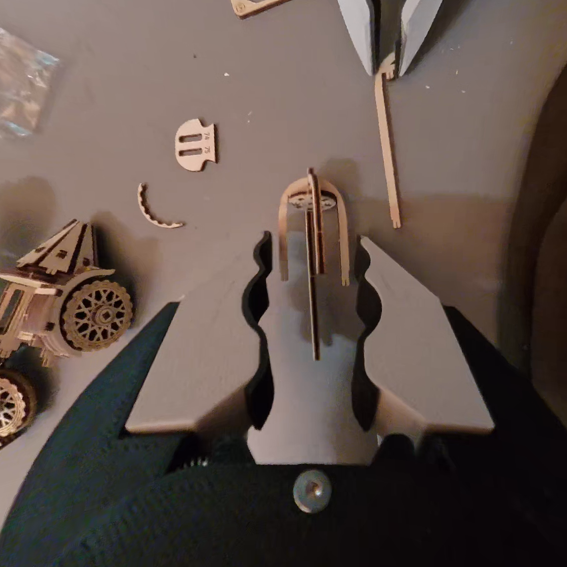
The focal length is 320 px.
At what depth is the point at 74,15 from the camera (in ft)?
0.634

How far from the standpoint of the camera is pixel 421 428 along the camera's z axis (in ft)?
0.204

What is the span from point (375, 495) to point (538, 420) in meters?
0.039

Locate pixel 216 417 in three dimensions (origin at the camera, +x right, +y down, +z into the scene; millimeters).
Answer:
(-12, 27, 68)

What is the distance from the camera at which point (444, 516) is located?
0.046m

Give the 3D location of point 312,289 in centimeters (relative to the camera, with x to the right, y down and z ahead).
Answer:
(1.5, 0.2, 14.2)

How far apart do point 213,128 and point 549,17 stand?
170 mm

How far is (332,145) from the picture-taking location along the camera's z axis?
15.8 cm

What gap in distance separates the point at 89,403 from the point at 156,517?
3.2cm

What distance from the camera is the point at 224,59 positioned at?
0.172 metres

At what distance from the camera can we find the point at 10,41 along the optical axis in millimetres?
200

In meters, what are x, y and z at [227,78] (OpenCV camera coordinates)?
(-0.027, -0.109, 0.171)

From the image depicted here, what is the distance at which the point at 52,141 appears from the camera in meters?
0.196

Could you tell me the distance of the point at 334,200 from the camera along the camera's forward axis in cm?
14.4

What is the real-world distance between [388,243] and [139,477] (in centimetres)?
13.0

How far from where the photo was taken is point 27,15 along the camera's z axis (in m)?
0.201
